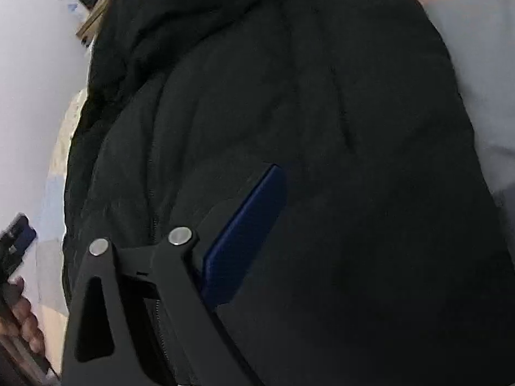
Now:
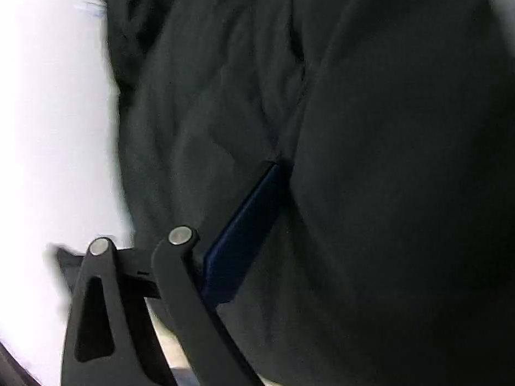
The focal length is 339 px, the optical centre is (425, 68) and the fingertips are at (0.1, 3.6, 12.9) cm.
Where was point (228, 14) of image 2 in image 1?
[267, 96]
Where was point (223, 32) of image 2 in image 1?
[264, 108]
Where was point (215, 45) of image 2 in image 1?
[253, 115]
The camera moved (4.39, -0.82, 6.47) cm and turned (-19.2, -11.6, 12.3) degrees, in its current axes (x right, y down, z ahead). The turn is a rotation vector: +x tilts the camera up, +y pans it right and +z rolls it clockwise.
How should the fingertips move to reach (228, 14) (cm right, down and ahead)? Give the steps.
In image 1: (267, 96)
Lens distortion: too large to triangulate
Depth by eye ≈ 16.5 cm
Right of the camera ≈ -11.0 cm
Down from the camera ≈ -3.0 cm
Offset = (right, down, depth) - fingertips = (-11.0, -3.0, 16.5) - (0.1, 3.6, 12.9) = (-11.1, -6.6, 3.6) cm
If I closed now, would that point be between the fingertips? no
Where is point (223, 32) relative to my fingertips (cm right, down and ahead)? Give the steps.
In image 1: (264, 108)
Lens distortion: too large to triangulate
Depth by eye ≈ 16.2 cm
Right of the camera ≈ -11.1 cm
Down from the camera ≈ -2.0 cm
Offset = (right, down, depth) - fingertips = (-11.1, -2.0, 16.2) - (0.1, 3.6, 12.9) = (-11.2, -5.6, 3.3) cm
If I closed now, would that point be between the fingertips? no
